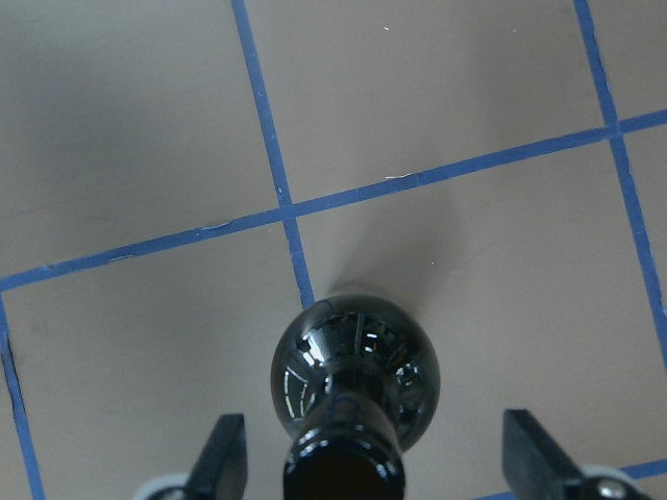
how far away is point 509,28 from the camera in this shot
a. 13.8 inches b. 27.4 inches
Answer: a
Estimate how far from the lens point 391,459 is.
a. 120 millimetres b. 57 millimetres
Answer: a
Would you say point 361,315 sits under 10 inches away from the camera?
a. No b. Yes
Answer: b
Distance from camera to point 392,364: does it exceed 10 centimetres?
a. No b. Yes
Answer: b
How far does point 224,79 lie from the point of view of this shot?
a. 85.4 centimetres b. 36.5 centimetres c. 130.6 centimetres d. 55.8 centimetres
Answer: b
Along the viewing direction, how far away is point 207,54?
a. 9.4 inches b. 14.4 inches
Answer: b
